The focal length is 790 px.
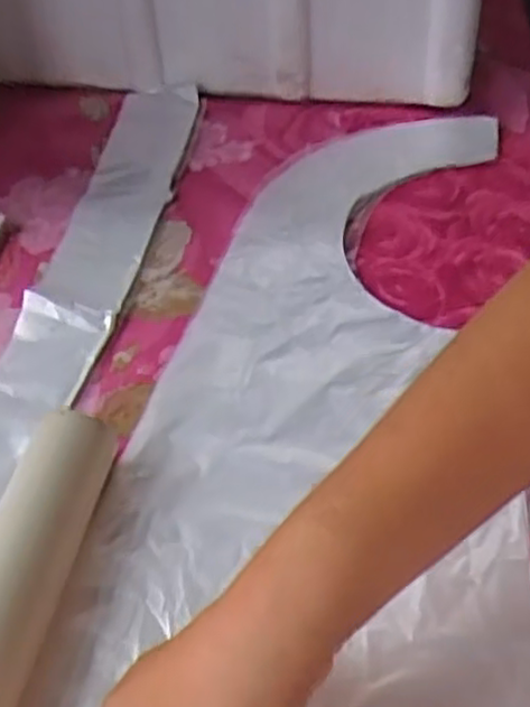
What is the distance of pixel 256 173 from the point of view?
58.3cm

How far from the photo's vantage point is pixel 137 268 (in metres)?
0.510

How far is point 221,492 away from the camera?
380 mm

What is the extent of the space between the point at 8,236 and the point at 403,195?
0.875 ft

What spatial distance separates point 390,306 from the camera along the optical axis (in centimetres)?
46.8

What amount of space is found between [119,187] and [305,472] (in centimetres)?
27.8

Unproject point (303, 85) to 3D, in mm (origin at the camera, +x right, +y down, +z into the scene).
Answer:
(31, -206, 634)

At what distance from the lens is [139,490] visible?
1.257 ft

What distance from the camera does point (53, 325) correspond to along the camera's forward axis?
46.9cm

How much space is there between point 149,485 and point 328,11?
1.299ft

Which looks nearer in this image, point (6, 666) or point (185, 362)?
point (6, 666)

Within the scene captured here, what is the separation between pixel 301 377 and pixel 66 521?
0.483 ft

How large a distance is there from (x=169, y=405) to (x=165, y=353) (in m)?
0.049

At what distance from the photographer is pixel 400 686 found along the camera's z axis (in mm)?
307

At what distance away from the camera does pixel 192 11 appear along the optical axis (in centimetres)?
62.4

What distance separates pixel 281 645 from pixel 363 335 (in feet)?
0.797

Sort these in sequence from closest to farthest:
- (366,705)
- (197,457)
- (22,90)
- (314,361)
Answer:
(366,705) → (197,457) → (314,361) → (22,90)

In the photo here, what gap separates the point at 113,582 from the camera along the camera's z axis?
0.353m

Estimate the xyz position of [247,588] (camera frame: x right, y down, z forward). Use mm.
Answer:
(-6, 77, 250)

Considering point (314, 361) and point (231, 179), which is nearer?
point (314, 361)

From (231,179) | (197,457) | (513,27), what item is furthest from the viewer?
(513,27)

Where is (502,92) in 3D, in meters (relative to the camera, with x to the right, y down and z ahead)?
(0.195, -0.212, 0.654)

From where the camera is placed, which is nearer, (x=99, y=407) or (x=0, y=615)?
(x=0, y=615)
